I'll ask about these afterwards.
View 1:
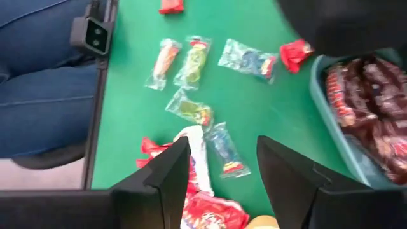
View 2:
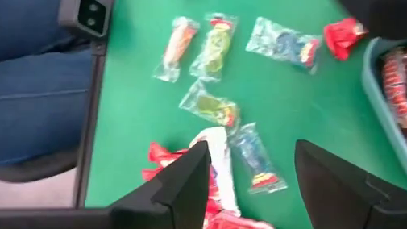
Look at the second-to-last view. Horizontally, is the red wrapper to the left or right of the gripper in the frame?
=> Right
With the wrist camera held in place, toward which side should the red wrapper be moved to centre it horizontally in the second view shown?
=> Left
